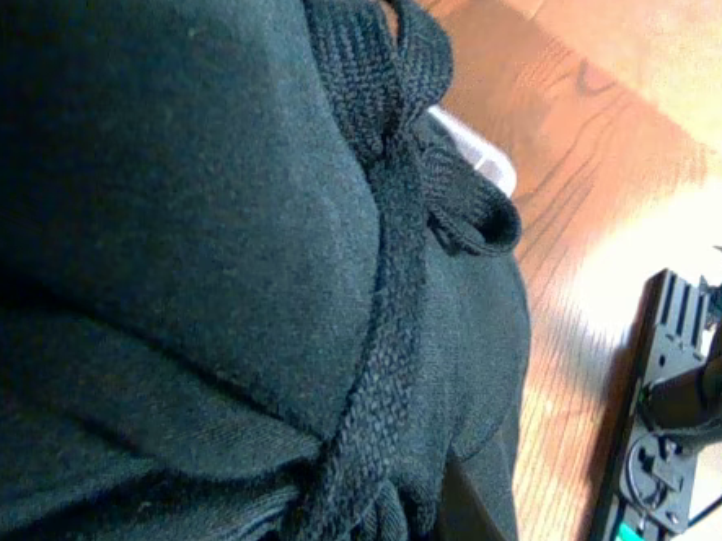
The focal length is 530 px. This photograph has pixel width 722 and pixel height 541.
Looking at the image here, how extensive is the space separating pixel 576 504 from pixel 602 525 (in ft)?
0.079

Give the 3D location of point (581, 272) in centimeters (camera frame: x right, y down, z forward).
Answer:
(24.5, 0.3, 58.9)

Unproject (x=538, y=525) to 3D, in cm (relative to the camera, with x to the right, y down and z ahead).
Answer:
(14.3, 20.6, 42.2)

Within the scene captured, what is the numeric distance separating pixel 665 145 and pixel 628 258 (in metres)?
0.278

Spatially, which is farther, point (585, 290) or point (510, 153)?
point (510, 153)

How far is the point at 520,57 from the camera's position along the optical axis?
78.5 centimetres

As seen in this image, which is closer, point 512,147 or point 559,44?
point 512,147

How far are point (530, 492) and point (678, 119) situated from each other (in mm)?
685

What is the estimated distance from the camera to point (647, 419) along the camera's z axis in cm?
47.6

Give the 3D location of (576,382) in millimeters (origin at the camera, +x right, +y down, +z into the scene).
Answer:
(208, 108, 509)

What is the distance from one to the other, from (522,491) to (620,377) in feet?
0.591

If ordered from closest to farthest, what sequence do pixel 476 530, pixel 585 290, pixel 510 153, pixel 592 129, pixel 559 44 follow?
pixel 476 530, pixel 585 290, pixel 510 153, pixel 592 129, pixel 559 44

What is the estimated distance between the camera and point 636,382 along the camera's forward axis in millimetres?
512

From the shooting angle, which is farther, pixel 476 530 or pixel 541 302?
pixel 541 302

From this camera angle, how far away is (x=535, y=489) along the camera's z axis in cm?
43.6

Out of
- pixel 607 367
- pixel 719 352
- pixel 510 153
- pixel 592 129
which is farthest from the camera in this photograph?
pixel 592 129

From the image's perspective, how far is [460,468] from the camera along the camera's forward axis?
0.259ft

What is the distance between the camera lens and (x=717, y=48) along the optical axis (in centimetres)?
74.3

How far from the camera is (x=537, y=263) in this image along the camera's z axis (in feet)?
1.886

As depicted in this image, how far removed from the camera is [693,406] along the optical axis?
0.447 metres

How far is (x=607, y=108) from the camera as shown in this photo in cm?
79.5

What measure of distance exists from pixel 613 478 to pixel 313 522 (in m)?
0.470

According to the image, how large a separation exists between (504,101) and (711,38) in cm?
31.6
